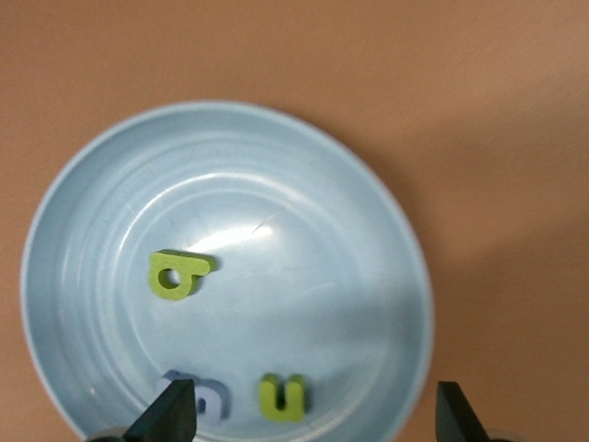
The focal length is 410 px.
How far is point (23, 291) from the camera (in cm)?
19.7
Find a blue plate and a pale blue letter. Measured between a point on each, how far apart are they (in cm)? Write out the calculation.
Blue plate: at (349, 202), depth ≈ 19.1 cm
Pale blue letter: at (206, 392), depth ≈ 21.6 cm
Difference in the image plane ≈ 12.4 cm
Depth difference = 21.6 − 19.1 = 2.5 cm
Distance = √(difference in the image plane² + depth difference²) = √(12.4² + 2.5²) = 12.6 cm
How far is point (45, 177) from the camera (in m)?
0.217
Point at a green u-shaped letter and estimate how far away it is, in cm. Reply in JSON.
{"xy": [282, 397], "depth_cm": 21.7}
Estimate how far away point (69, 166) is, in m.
0.185
